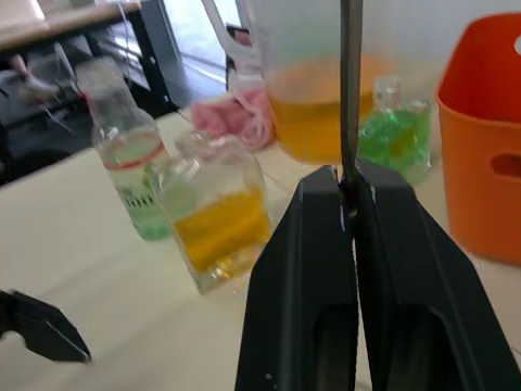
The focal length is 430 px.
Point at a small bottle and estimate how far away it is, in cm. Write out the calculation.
Pixel: (127, 142)
Edge pixels: (102, 161), (158, 132)
Size in pixels = √((158 − 102)² + (161 − 132)²) = 63 px
Actual size ≈ 6.2 cm
Depth = focal length × actual size ÷ size in pixels = 430 × 6.2 ÷ 63 = 42.3 cm
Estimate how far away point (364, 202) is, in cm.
7.6
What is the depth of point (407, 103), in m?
0.468
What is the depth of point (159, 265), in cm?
43.8
